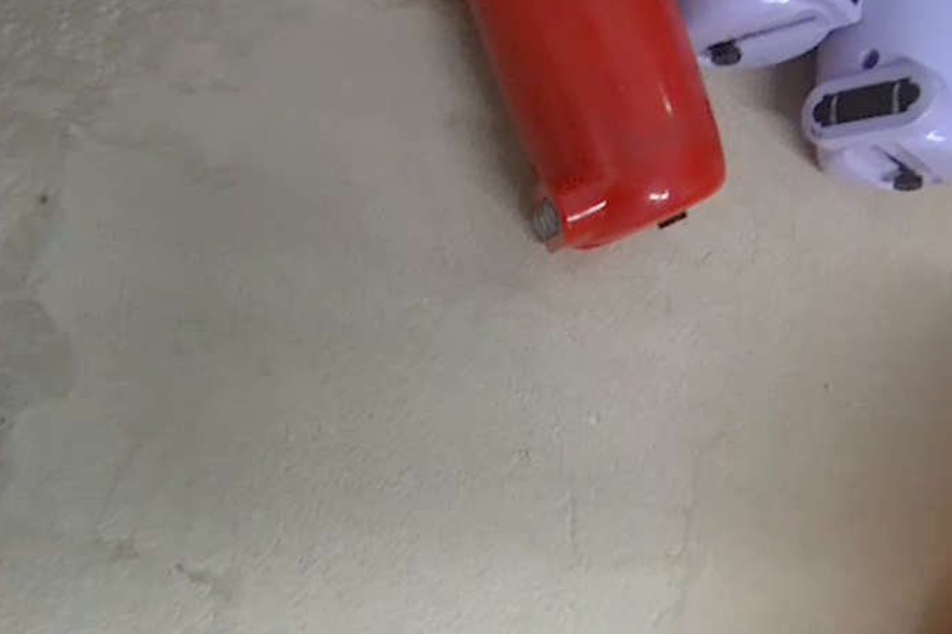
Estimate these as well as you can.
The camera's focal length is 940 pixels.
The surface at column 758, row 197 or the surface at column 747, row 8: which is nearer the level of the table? the surface at column 758, row 197
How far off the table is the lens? around 18.8 centimetres
